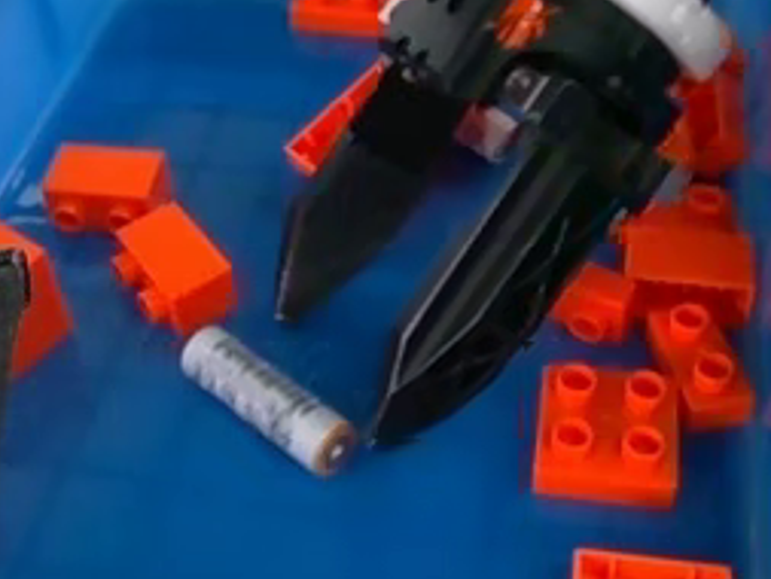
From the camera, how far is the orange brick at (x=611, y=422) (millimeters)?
256 millimeters.
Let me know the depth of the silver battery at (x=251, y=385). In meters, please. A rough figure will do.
0.27 meters.
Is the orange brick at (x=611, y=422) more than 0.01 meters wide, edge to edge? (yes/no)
Yes.
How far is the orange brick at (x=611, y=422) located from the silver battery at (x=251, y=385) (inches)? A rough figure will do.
3 inches.
